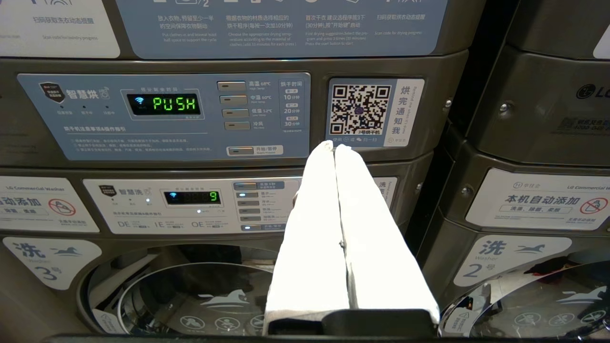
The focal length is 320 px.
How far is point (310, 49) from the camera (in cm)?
29.0
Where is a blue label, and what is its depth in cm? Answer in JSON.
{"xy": [178, 29], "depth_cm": 27.2}
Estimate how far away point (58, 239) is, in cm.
46.7
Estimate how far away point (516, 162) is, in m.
0.40
